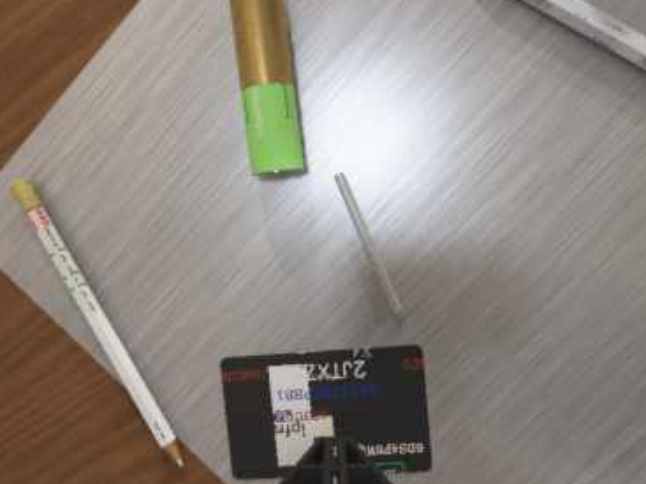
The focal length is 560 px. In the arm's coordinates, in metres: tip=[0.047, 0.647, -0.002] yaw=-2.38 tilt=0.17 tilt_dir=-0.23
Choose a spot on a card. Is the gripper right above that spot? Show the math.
Card: pixel (326, 403)
Spot straight below the gripper: (347, 390)
Error right in the image ≈ -0.008 m
Error up in the image ≈ -0.006 m
Image right, in the arm's axes = (cos(yaw), sin(yaw)) = (cos(-2.38), sin(-2.38)) = (-0.724, -0.690)
Image up, in the arm's axes = (-sin(yaw), cos(yaw)) = (0.690, -0.724)
Move = error right × image right + error up × image up = -0.008 × (-0.724, -0.690) + (-0.006) × (0.690, -0.724) = (0.002, 0.010) m
Target = tip + move = (0.047, 0.647) + (0.002, 0.010) = (0.049, 0.657) m
Length of the move = √(0.002² + 0.010²) = 0.010 m
Lined up (within 0.02 m)? 0.010 < 0.02, so yes
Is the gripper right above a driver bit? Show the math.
Driver bit: pixel (367, 242)
Spot straight below the gripper: (347, 390)
Error right in the image ≈ 0.008 m
Error up in the image ≈ 0.062 m
Image right, in the arm's axes = (cos(yaw), sin(yaw)) = (cos(-2.38), sin(-2.38)) = (-0.724, -0.690)
Image up, in the arm's axes = (-sin(yaw), cos(yaw)) = (0.690, -0.724)
Move = error right × image right + error up × image up = 0.008 × (-0.724, -0.690) + 0.062 × (0.690, -0.724) = (0.037, -0.050) m
Target = tip + move = (0.047, 0.647) + (0.037, -0.050) = (0.084, 0.597) m
Length of the move = √(0.037² + (-0.050)²) = 0.062 m
Lined up (within 0.02 m)? 0.062 ≥ 0.02, so no
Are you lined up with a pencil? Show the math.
Pencil: pixel (95, 315)
Spot straight below the gripper: (347, 390)
Error right in the image ≈ -0.106 m
Error up in the image ≈ 0.032 m
Image right, in the arm's axes = (cos(yaw), sin(yaw)) = (cos(-2.38), sin(-2.38)) = (-0.724, -0.690)
Image up, in the arm's axes = (-sin(yaw), cos(yaw)) = (0.690, -0.724)
Move = error right × image right + error up × image up = -0.106 × (-0.724, -0.690) + 0.032 × (0.690, -0.724) = (0.099, 0.050) m
Target = tip + move = (0.047, 0.647) + (0.099, 0.050) = (0.146, 0.697) m
Length of the move = √(0.099² + 0.050²) = 0.111 m
Lined up (within 0.02 m)? 0.111 ≥ 0.02, so no
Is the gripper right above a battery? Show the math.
Battery: pixel (266, 78)
Spot straight below the gripper: (347, 390)
Error right in the image ≈ -0.028 m
Error up in the image ≈ 0.125 m
Image right, in the arm's axes = (cos(yaw), sin(yaw)) = (cos(-2.38), sin(-2.38)) = (-0.724, -0.690)
Image up, in the arm's axes = (-sin(yaw), cos(yaw)) = (0.690, -0.724)
Move = error right × image right + error up × image up = -0.028 × (-0.724, -0.690) + 0.125 × (0.690, -0.724) = (0.107, -0.071) m
Target = tip + move = (0.047, 0.647) + (0.107, -0.071) = (0.154, 0.576) m
Length of the move = √(0.107² + (-0.071)²) = 0.128 m
Lined up (within 0.02 m)? 0.128 ≥ 0.02, so no
